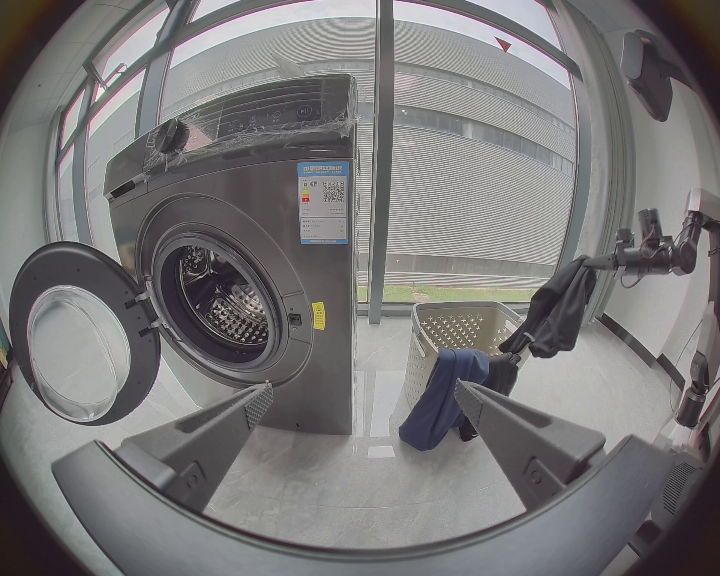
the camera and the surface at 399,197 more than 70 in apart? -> No.
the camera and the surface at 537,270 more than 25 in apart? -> Yes.
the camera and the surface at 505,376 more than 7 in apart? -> Yes.
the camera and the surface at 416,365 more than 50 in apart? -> No.
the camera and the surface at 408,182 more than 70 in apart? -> No.
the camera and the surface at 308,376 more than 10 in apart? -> Yes.
